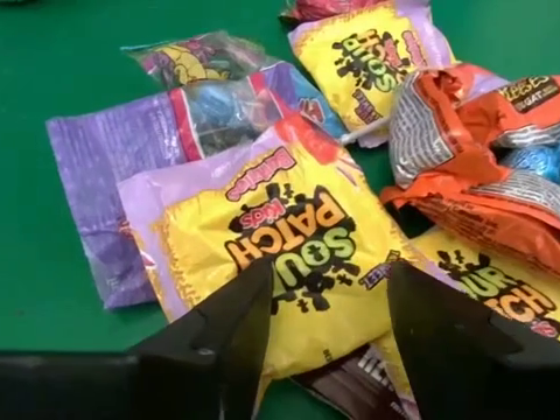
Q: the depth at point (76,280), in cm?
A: 13 centimetres.
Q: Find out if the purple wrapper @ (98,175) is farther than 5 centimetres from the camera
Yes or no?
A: Yes.
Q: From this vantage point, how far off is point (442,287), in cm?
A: 8 centimetres.
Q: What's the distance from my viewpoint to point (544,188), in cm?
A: 12 centimetres.
